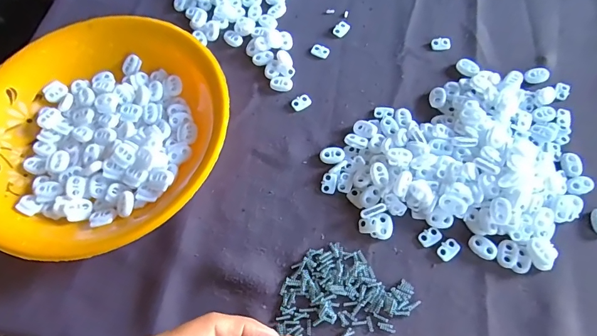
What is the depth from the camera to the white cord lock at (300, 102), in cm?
38.3
